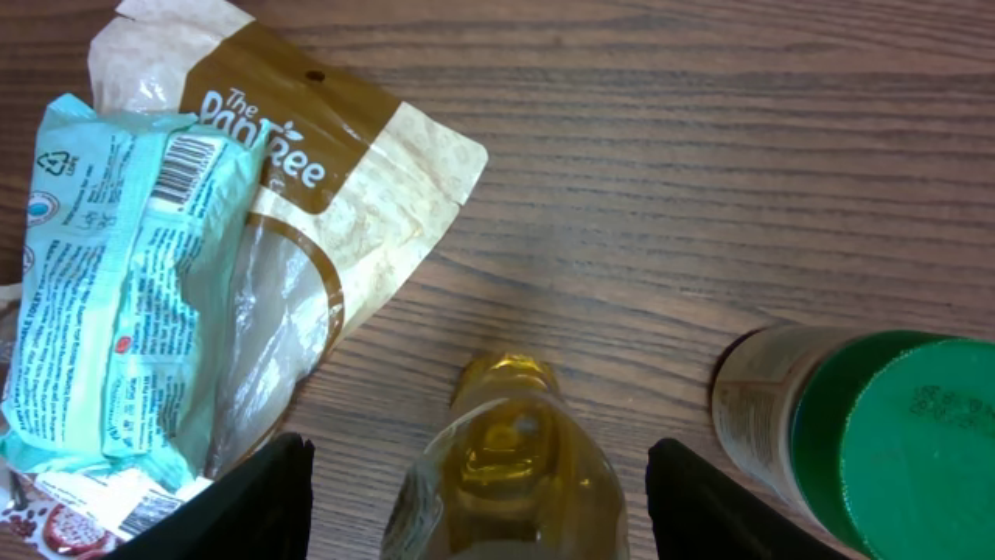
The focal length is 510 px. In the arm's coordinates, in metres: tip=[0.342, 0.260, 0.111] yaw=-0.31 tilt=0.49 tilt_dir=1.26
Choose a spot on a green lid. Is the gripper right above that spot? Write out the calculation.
Green lid: pixel (902, 420)
Where the gripper would land: (493, 379)
Offset right in the image ≈ 0.103 m
Offset up in the image ≈ 0.002 m
Image right, in the arm's axes = (cos(yaw), sin(yaw)) = (cos(-0.31), sin(-0.31)) = (0.952, -0.305)
Image up, in the arm's axes = (-sin(yaw), cos(yaw)) = (0.305, 0.952)
Move = offset right × image right + offset up × image up = 0.103 × (0.952, -0.305) + 0.002 × (0.305, 0.952) = (0.099, -0.030) m
Goal = tip + move = (0.342, 0.260) + (0.099, -0.030) = (0.441, 0.230) m
Length of the move = √(0.099² + (-0.030)²) = 0.103 m
Lined up (within 0.02 m)? 0.103 ≥ 0.02, so no
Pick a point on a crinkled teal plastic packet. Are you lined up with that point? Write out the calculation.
Crinkled teal plastic packet: pixel (109, 296)
Where the gripper would land: (493, 379)
Offset right in the image ≈ -0.117 m
Offset up in the image ≈ 0.032 m
Image right, in the arm's axes = (cos(yaw), sin(yaw)) = (cos(-0.31), sin(-0.31)) = (0.952, -0.305)
Image up, in the arm's axes = (-sin(yaw), cos(yaw)) = (0.305, 0.952)
Move = offset right × image right + offset up × image up = -0.117 × (0.952, -0.305) + 0.032 × (0.305, 0.952) = (-0.102, 0.066) m
Goal = tip + move = (0.342, 0.260) + (-0.102, 0.066) = (0.240, 0.326) m
Length of the move = √((-0.102)² + 0.066²) = 0.121 m
Lined up (within 0.02 m)? 0.121 ≥ 0.02, so no
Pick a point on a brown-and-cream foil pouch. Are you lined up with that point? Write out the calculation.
Brown-and-cream foil pouch: pixel (375, 173)
Where the gripper would land: (493, 379)
Offset right in the image ≈ -0.047 m
Offset up in the image ≈ 0.082 m
Image right, in the arm's axes = (cos(yaw), sin(yaw)) = (cos(-0.31), sin(-0.31)) = (0.952, -0.305)
Image up, in the arm's axes = (-sin(yaw), cos(yaw)) = (0.305, 0.952)
Move = offset right × image right + offset up × image up = -0.047 × (0.952, -0.305) + 0.082 × (0.305, 0.952) = (-0.020, 0.092) m
Goal = tip + move = (0.342, 0.260) + (-0.020, 0.092) = (0.322, 0.352) m
Length of the move = √((-0.020)² + 0.092²) = 0.094 m
Lined up (within 0.02 m)? 0.094 ≥ 0.02, so no
